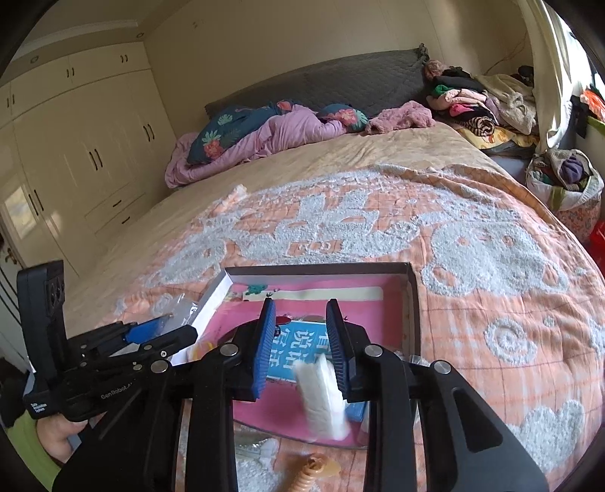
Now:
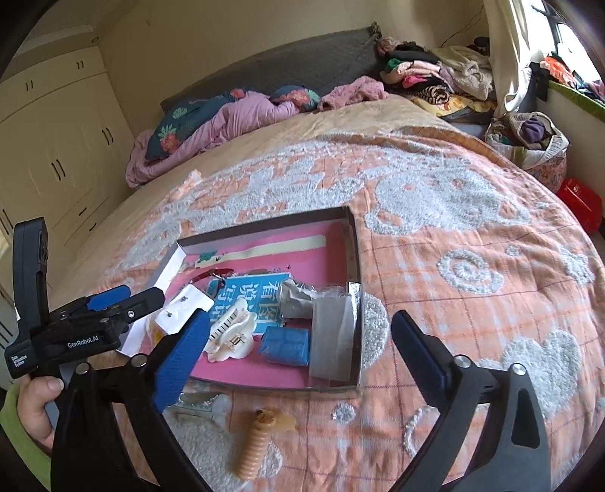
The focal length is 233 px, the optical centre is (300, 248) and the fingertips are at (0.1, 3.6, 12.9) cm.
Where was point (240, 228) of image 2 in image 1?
[294, 268]
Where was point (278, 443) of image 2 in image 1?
[320, 484]
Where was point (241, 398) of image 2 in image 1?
[289, 443]
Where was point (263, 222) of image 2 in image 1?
[320, 266]
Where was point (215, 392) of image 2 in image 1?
[264, 434]
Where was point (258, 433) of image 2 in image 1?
[306, 477]
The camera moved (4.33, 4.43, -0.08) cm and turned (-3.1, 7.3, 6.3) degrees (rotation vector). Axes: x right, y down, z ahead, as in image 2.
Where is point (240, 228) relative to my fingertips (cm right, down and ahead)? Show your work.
Match in image 1: (294, 268)
Lens distortion: small
Corrected for the turn = (294, 268) rotated by (3.1, -7.3, -6.3) degrees = (266, 258)
Shift in y = 258 − 228 = 30 px
Pixels from centre = 258 − 248 = 10 px
Depth = (focal length × move down − pixels from centre × move ahead) / shift = (233 × 4.43 − 10 × (-0.08)) / 30 = (1032.19 − (-0.8)) / 30 = 1032.99 / 30 = 34.4 cm
Right of the camera ≈ -9.1 cm
Down from the camera ≈ -3.0 cm
From the fingertips = (right, down, depth) − fingertips = (-9.1, -3.0, 34.4) − (0.1, 3.6, 12.9) = (-9.2, -6.6, 21.5) cm
Between the fingers? no
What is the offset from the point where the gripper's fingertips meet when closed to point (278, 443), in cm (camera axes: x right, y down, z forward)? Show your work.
Match in image 1: (320, 484)
Lens distortion: too large to triangulate
Depth by eye ≈ 14.2 cm
Right of the camera ≈ -1.8 cm
Down from the camera ≈ 16.3 cm
From the fingertips = (right, down, depth) − fingertips = (-1.8, 16.3, 14.2) − (0.1, 3.6, 12.9) = (-1.9, 12.7, 1.3) cm
Between the fingers? no
